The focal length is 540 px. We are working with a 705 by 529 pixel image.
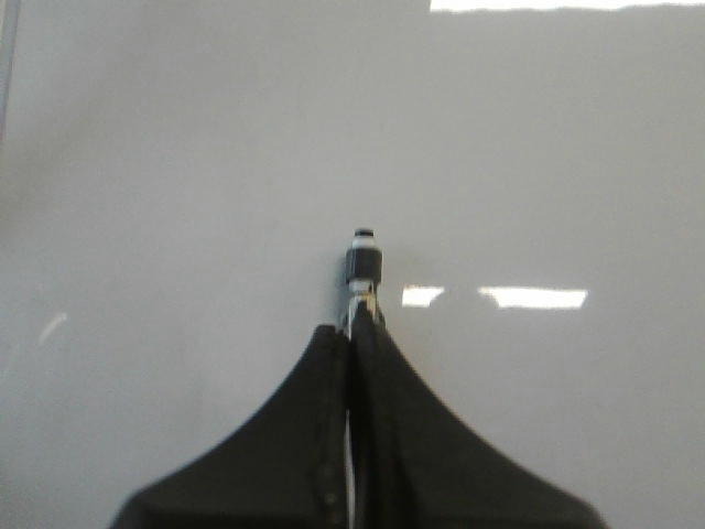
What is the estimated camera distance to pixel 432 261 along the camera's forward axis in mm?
377

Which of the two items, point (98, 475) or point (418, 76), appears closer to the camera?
point (98, 475)

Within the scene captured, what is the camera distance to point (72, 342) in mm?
368

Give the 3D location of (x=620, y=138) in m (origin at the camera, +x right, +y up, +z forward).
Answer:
(0.192, 0.073, 0.390)

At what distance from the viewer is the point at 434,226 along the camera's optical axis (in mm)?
381

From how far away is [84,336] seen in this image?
1.209 ft

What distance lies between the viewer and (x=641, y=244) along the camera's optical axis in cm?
37.5

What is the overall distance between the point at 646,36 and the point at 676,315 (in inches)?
8.10

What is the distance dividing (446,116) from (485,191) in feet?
0.20

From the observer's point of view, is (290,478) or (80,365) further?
(80,365)

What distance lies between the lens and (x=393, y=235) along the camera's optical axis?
1.248 ft

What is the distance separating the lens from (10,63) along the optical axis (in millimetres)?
404

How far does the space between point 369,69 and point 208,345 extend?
0.23 m

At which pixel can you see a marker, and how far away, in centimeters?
[361,265], 36.0 centimeters

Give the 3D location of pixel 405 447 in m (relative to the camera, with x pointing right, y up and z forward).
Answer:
(0.007, -0.028, 0.073)

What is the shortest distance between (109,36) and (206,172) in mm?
131

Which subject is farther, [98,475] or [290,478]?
[98,475]

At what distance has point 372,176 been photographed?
38.8cm
